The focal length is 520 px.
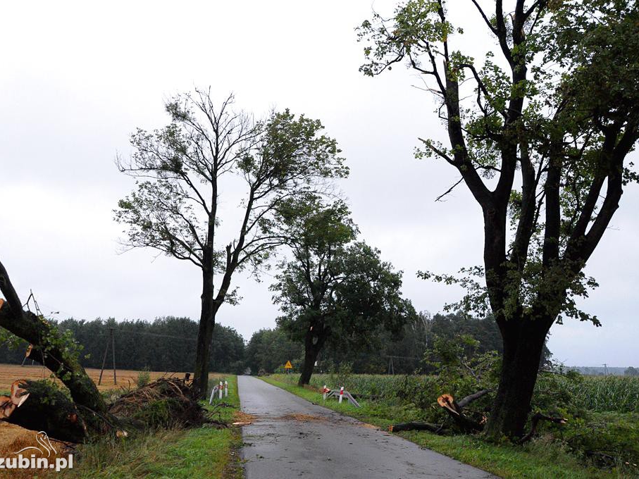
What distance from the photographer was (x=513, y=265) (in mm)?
10476

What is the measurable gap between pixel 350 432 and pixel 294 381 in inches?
1531

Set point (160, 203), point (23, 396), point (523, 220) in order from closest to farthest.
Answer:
point (23, 396) → point (523, 220) → point (160, 203)

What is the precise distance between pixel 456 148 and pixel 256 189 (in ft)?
39.7

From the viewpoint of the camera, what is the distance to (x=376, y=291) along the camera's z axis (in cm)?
3937

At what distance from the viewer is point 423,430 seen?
43.2 feet

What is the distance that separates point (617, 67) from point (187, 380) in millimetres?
14249

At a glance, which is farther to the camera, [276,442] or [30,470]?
[276,442]

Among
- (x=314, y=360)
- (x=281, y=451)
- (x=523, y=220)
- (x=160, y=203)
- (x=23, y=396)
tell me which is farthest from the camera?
(x=314, y=360)

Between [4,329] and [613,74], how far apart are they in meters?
10.6

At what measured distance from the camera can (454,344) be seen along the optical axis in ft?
50.5

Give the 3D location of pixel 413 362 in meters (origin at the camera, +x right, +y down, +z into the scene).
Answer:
(14.45, 18.84, 79.24)

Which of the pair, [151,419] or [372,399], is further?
[372,399]

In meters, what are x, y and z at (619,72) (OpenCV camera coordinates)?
(4.92, -2.73, 8.52)

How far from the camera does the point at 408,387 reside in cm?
1932

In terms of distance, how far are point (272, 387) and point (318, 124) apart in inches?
1132

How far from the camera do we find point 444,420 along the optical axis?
13.4 metres

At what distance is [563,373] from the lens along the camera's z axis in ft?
45.7

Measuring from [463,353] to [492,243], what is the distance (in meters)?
5.35

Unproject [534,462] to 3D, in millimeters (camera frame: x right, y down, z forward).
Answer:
(3714, 3856, 8966)

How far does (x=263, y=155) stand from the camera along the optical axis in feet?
72.0

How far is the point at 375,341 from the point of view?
132 feet

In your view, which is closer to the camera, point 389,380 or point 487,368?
point 487,368
